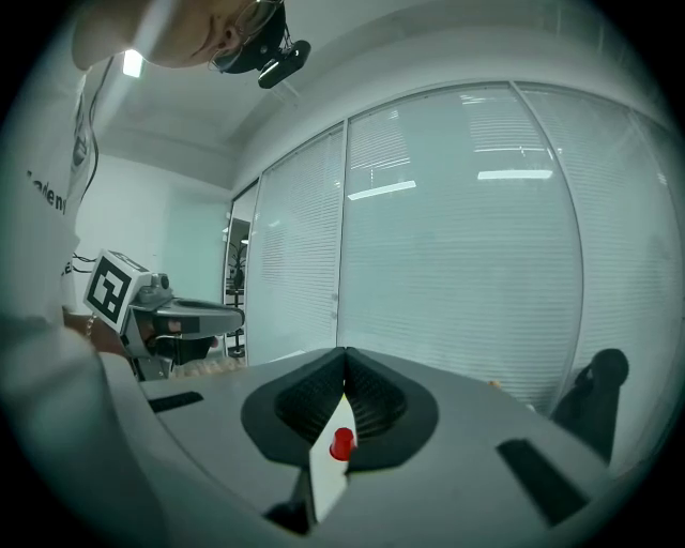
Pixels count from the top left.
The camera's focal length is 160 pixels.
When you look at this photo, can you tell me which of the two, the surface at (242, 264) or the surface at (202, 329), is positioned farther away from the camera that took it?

The surface at (242, 264)

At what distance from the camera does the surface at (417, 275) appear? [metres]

Approx. 0.61 m

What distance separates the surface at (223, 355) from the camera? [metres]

Approx. 2.01 m

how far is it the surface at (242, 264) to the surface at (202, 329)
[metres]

Approx. 2.50 m

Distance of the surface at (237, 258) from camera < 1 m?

No

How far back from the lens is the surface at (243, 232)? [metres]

Approx. 2.21 m

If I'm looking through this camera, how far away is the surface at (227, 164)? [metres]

Approx. 1.95 m

